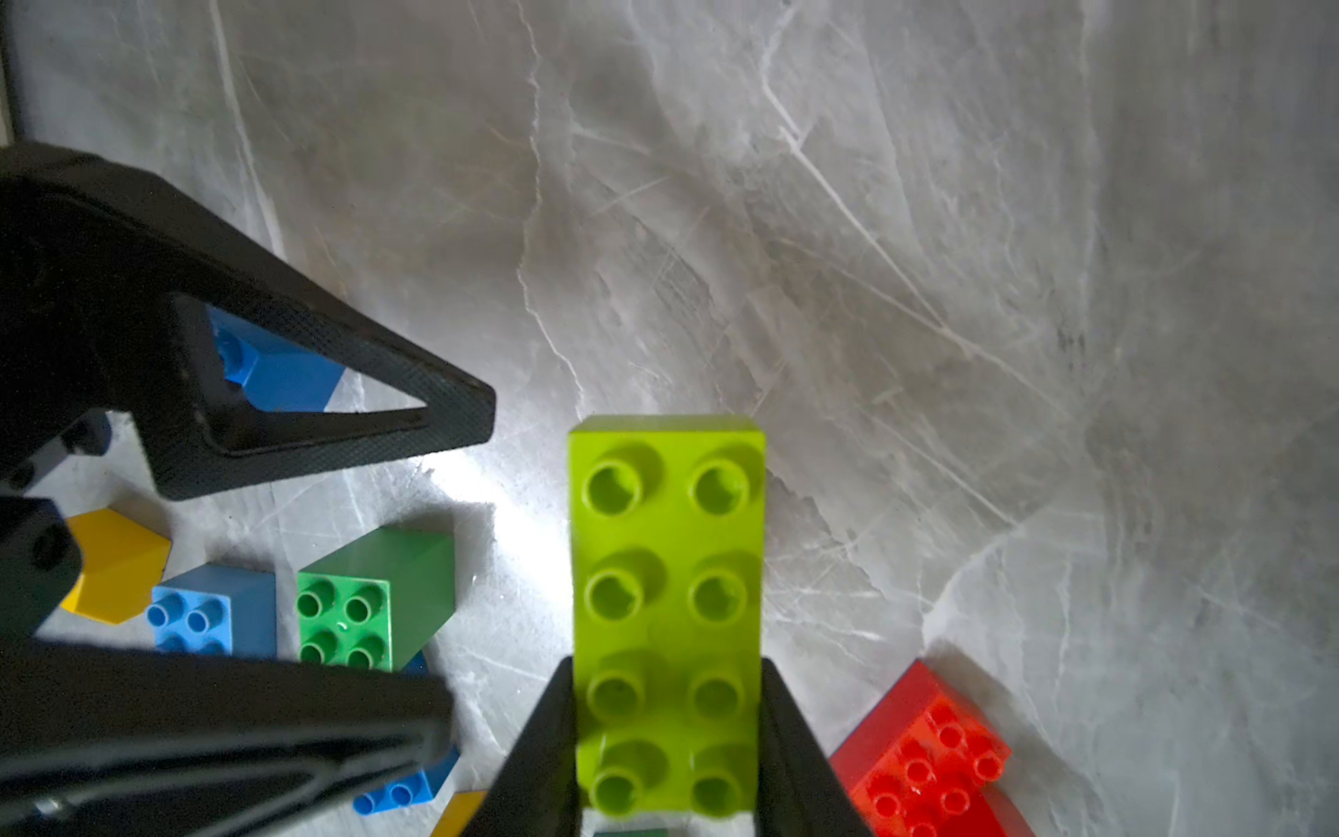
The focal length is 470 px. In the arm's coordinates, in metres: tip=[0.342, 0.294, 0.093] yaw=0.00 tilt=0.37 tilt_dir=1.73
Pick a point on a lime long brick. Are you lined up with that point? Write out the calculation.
Lime long brick: pixel (667, 475)
Where the gripper would land: (669, 685)
Error right in the picture ≈ 0.000 m
Error up in the picture ≈ 0.044 m
Picture right, in the arm's axes = (cos(yaw), sin(yaw)) = (cos(0.00), sin(0.00)) = (1.000, 0.000)
Picture up, in the arm's axes = (-sin(yaw), cos(yaw)) = (0.000, 1.000)
Move = error right × picture right + error up × picture up = 0.000 × (1.000, 0.000) + 0.044 × (0.000, 1.000) = (0.000, 0.044) m
Target = tip + move = (0.342, 0.294) + (0.000, 0.044) = (0.342, 0.338) m
Length of the move = √(0.000² + 0.044²) = 0.044 m
Lined up (within 0.02 m)? 0.044 ≥ 0.02, so no
